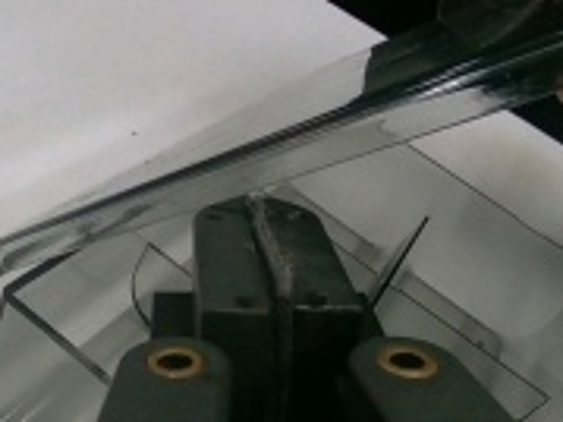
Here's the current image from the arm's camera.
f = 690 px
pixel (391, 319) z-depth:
25.3 cm
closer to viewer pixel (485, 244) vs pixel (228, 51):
pixel (485, 244)
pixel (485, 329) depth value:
27.7 cm
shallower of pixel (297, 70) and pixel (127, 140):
pixel (127, 140)
